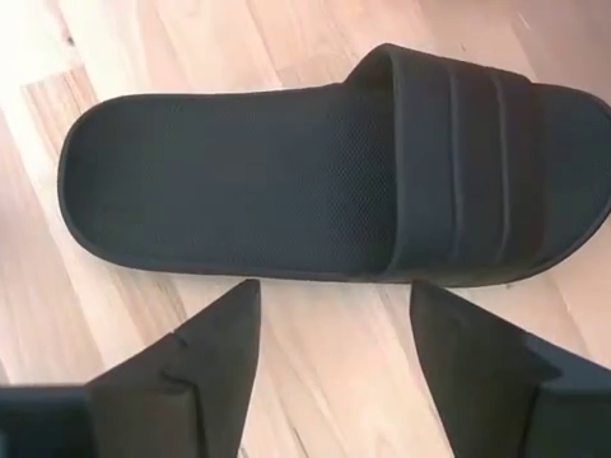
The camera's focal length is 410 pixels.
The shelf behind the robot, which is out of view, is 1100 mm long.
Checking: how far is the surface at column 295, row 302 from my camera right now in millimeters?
~215 millimetres

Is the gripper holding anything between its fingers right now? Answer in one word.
No

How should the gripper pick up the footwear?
Grip it gently by the edge of the strap or the side of the sole, since the material looks soft and may bend.

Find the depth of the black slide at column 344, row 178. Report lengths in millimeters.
~190 millimetres

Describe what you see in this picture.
A dark slide sandal lies on a light wooden surface, with its open toe pointing to the right. Two dark gripper fingers reach in from the bottom of the view.

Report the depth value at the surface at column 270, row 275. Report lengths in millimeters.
~190 millimetres

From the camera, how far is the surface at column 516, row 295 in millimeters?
~226 millimetres

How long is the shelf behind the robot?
The shelf behind the robot is 1100 mm long.

